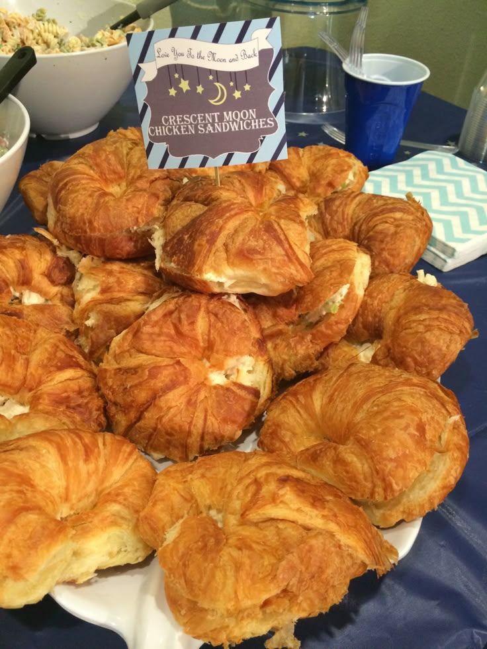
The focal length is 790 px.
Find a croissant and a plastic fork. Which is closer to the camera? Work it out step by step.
Croissant: pixel (374, 438), depth ≈ 45.8 cm
Plastic fork: pixel (358, 40), depth ≈ 81.2 cm
Compare the depths: 45.8 < 81.2
Answer: croissant
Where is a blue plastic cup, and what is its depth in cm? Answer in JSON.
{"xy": [380, 105], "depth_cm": 81.6}
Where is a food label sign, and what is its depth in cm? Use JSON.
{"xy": [210, 93], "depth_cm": 53.8}
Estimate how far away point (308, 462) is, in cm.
47.3
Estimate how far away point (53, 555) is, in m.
0.422
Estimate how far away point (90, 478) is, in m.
0.463
